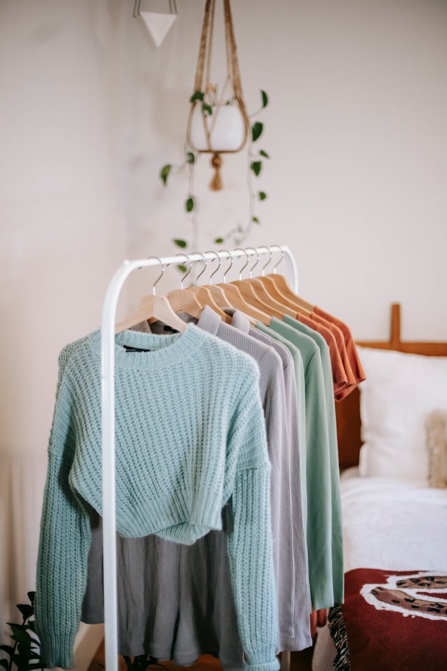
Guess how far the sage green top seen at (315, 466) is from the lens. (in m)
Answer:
2.409 m.
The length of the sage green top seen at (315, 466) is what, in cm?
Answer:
68.6 cm.
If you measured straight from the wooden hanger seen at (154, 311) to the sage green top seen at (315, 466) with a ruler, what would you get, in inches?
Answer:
24.1 in.
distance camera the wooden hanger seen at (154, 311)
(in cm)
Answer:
212.8 cm.
